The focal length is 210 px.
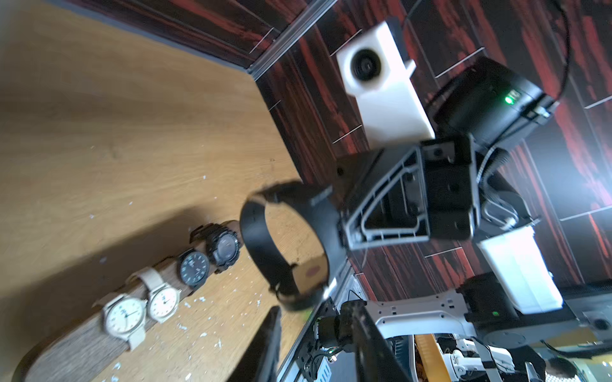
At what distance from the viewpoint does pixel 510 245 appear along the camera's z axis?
275 mm

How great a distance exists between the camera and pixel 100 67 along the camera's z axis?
36.5cm

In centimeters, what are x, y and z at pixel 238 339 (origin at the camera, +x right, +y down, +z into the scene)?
(-13.4, 24.5, 38.3)

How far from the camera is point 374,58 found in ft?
0.435

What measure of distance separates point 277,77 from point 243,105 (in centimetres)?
19.6

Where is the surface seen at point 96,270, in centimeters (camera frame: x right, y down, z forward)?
(-27.6, 9.1, 27.1)

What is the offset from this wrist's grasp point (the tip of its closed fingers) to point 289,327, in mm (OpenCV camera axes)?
(-54, 234, 389)

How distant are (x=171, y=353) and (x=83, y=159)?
28.4cm

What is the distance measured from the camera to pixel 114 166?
328mm

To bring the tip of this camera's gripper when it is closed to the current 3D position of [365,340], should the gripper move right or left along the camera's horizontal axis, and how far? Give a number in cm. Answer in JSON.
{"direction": "right", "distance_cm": 1.7}

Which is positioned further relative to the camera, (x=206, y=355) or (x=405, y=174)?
(x=206, y=355)

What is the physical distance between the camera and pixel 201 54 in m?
0.587

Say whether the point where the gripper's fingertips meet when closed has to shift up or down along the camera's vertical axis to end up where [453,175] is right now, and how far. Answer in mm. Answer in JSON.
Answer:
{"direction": "up", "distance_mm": 62}

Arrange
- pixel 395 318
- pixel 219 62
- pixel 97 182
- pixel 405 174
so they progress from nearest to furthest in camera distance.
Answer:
pixel 405 174 < pixel 97 182 < pixel 395 318 < pixel 219 62

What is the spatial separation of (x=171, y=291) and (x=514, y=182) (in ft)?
2.566

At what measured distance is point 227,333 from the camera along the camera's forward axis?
37.2 centimetres

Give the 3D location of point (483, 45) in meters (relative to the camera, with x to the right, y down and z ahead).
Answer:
(0.421, -0.344, 0.532)

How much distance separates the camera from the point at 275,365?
77 mm

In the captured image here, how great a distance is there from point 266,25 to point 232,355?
2.578 ft

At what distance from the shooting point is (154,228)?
1.120 feet

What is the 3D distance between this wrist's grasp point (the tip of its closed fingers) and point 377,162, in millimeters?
97

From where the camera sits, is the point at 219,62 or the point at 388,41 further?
the point at 219,62

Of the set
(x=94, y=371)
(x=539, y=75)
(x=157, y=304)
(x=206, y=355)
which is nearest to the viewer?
(x=94, y=371)

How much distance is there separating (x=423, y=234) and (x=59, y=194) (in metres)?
0.416

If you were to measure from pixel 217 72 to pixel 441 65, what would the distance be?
0.620 meters

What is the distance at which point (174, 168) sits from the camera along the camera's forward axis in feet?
1.327

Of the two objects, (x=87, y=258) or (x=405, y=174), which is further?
(x=87, y=258)
